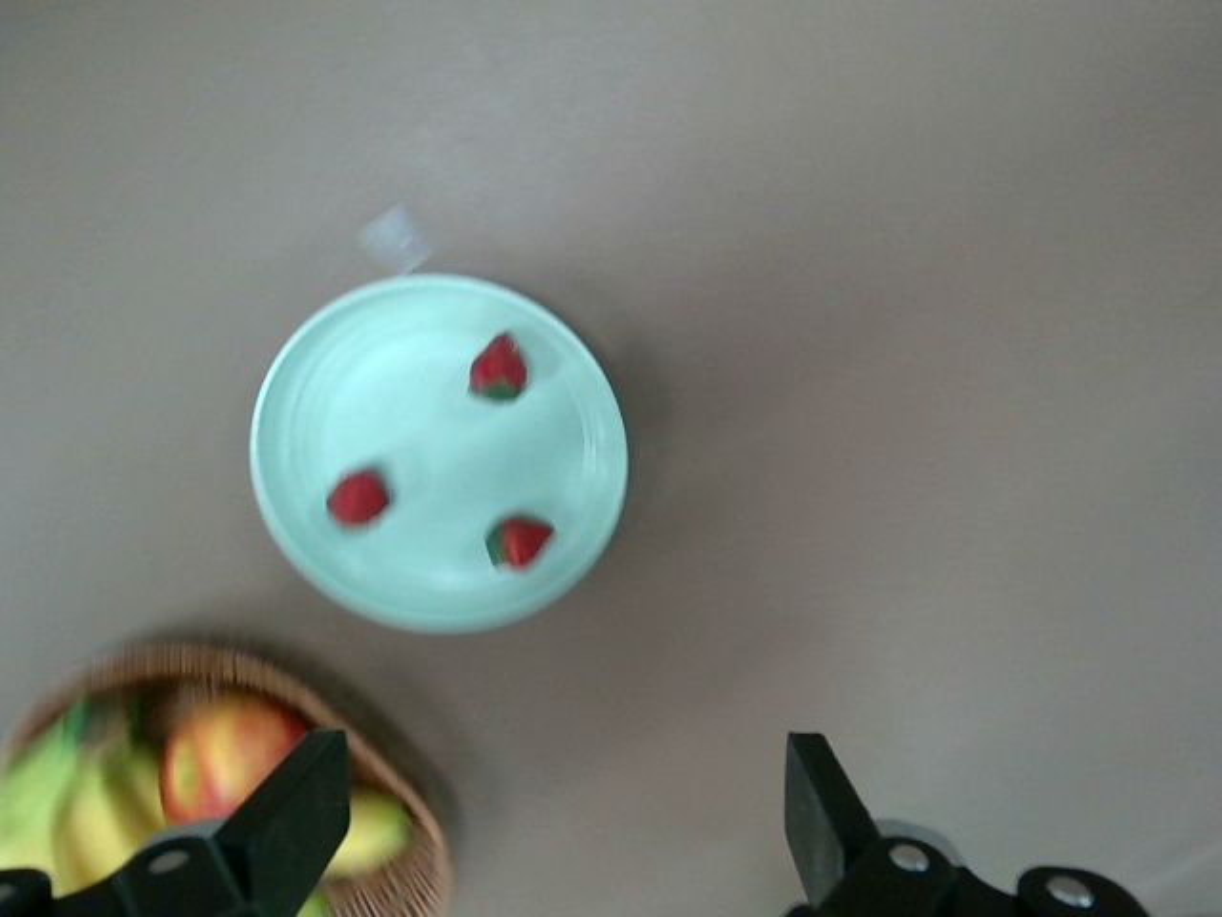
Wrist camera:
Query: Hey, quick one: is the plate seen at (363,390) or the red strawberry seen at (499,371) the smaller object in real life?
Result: the red strawberry
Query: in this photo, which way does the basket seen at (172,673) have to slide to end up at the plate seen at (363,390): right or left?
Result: right
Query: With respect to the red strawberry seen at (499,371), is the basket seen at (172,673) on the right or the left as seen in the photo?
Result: left
